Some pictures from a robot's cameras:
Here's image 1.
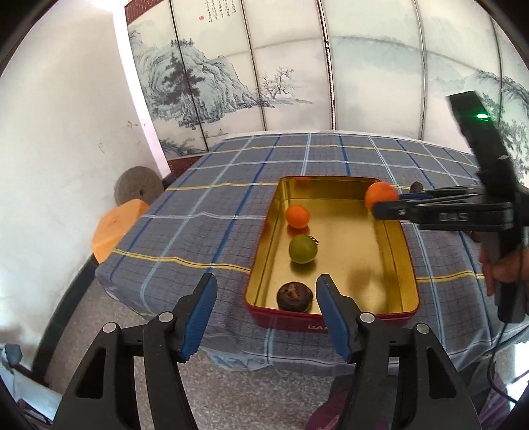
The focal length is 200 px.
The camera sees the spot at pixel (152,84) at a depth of 1135 millimetres.
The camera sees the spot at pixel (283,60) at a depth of 835 millimetres.
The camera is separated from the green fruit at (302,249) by 244 millimetres.
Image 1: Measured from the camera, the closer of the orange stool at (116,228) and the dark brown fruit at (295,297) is the dark brown fruit.
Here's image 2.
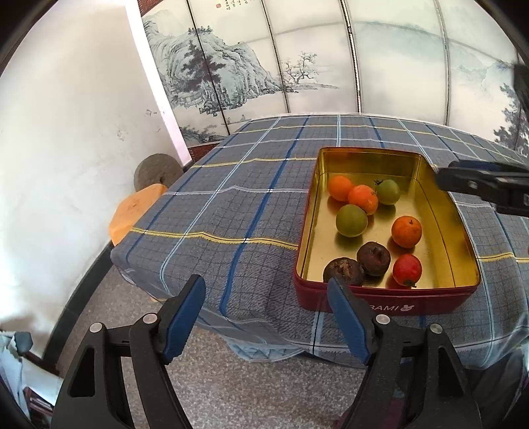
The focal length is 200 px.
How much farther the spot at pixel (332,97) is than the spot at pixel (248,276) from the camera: 684 millimetres.
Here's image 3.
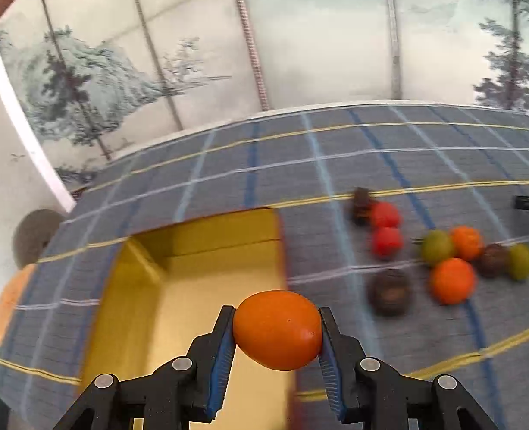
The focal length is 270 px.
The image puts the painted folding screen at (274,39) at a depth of 757 millimetres.
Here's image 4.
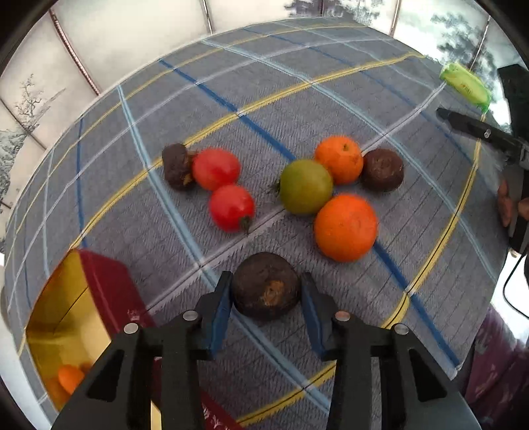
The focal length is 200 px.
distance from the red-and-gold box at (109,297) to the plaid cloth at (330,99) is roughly 268 millimetres
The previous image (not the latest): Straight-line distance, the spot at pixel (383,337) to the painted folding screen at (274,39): 906 millimetres.
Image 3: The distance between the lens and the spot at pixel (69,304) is 280 millimetres.
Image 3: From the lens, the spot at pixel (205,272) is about 274 millimetres away.
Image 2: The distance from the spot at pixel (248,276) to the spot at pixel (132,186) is 1562 millimetres.
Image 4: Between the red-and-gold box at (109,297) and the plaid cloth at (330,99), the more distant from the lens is the plaid cloth.
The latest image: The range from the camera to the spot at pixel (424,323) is 105 millimetres.
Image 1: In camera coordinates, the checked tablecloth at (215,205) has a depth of 396 millimetres.
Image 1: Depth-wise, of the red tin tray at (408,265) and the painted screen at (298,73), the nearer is the red tin tray.
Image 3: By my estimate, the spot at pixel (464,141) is 376 millimetres from the camera.
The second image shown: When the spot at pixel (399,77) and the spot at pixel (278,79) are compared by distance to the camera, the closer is the spot at pixel (399,77).
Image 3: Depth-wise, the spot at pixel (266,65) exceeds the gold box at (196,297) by 574 millimetres.
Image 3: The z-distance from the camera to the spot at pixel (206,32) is 800 millimetres.
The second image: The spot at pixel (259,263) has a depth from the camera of 218 millimetres.
